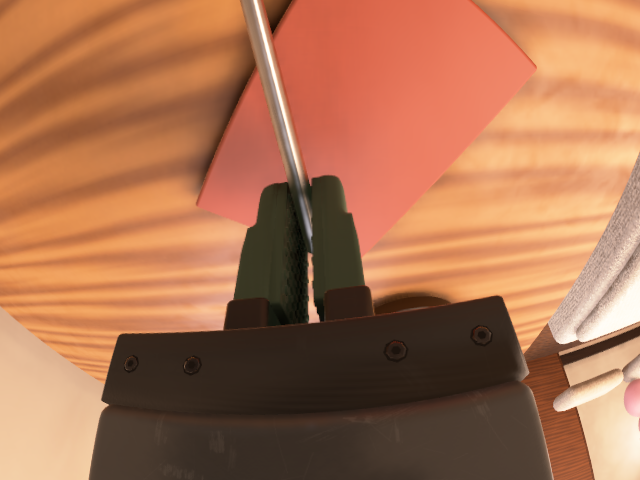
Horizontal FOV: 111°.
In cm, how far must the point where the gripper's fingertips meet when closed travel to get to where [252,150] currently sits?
4.1

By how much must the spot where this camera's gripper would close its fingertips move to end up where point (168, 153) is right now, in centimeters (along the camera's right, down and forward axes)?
(-7.3, -3.5, 2.1)

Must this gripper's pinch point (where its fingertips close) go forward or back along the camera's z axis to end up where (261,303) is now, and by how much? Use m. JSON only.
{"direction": "back", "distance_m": 0.051}

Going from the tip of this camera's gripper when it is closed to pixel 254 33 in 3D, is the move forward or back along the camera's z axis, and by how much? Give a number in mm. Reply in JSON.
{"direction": "back", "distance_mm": 58}

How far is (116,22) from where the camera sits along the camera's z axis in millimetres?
101

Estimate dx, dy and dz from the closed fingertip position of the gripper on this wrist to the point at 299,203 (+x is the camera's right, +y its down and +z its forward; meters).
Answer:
(-0.003, -0.004, -0.015)

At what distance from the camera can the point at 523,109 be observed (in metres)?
0.136

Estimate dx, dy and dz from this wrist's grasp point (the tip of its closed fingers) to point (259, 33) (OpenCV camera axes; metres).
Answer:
(-0.012, -0.044, -0.058)

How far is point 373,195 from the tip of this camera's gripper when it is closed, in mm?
45

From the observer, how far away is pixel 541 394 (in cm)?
229.2

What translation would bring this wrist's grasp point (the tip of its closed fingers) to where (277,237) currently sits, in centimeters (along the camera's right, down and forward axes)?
(-0.9, 0.8, -3.3)

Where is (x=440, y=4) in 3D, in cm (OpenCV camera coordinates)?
(4.4, -8.7, 9.5)

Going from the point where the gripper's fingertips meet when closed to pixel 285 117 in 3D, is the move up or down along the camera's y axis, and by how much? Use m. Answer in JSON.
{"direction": "up", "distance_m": 0.027}

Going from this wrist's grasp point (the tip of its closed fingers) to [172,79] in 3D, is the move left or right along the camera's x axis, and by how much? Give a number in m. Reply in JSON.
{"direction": "left", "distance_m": 0.061}

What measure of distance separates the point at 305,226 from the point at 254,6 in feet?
0.258

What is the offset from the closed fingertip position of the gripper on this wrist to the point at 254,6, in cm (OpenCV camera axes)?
(-1.2, -5.0, -6.3)

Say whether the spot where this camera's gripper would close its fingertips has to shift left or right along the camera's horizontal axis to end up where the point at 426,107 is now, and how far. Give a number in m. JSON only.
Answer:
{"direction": "right", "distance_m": 0.049}

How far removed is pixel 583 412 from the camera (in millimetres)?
2559
